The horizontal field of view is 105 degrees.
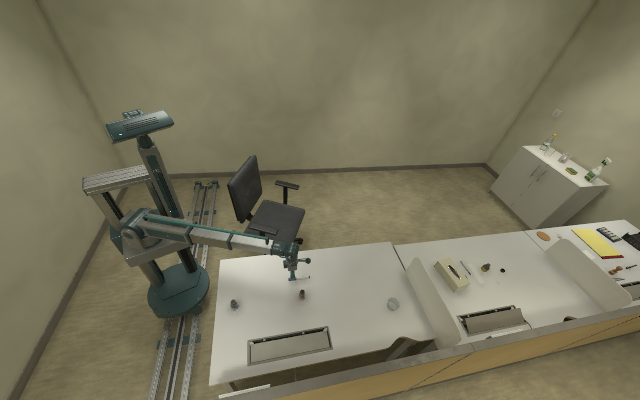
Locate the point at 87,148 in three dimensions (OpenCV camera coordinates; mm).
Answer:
(-2194, -486, 2345)

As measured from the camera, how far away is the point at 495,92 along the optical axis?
3263 millimetres

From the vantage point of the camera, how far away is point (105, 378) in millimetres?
1686

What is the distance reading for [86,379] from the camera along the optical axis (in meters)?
1.67

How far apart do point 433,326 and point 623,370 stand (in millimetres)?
2125

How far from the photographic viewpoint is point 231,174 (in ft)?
10.86

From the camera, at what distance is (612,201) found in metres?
2.68

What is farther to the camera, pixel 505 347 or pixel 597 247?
pixel 597 247

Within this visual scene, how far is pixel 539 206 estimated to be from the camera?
2.99 metres

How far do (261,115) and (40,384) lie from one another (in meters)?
2.75

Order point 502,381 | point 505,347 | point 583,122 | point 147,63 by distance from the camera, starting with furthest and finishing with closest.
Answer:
point 583,122, point 147,63, point 502,381, point 505,347

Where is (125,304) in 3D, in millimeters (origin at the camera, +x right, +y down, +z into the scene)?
(-1595, 857, 2038)

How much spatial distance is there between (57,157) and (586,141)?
17.250ft

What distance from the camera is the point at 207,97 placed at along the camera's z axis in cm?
259.8

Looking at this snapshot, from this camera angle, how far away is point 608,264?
1.92 m

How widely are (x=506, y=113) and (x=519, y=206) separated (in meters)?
1.36

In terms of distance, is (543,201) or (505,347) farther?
(543,201)

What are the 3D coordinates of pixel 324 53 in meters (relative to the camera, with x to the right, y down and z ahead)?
(0.046, -1.493, 2.533)

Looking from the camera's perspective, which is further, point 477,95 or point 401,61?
point 477,95

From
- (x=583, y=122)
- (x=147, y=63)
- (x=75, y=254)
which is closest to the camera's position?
(x=75, y=254)

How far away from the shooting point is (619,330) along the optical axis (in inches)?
72.85

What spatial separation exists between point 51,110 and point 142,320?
1.81 metres

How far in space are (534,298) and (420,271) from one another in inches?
32.84
